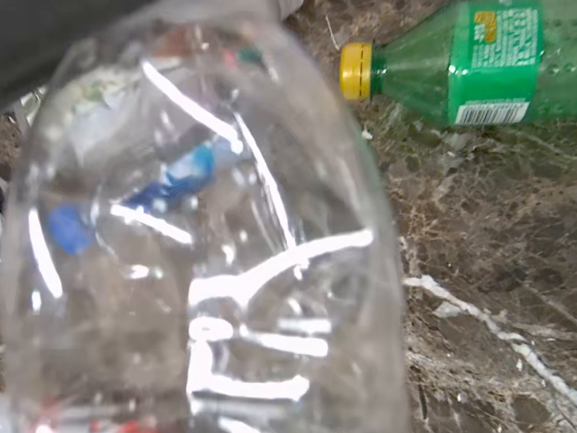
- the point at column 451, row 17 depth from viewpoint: 273 millimeters.
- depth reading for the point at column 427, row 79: 279 millimeters.
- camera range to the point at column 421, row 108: 292 millimeters.
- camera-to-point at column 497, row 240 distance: 290 millimeters.
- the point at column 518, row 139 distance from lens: 306 millimeters.
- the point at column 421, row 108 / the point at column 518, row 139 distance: 60 millimeters.
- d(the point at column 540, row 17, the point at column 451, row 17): 38 millimeters.
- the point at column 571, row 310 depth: 275 millimeters.
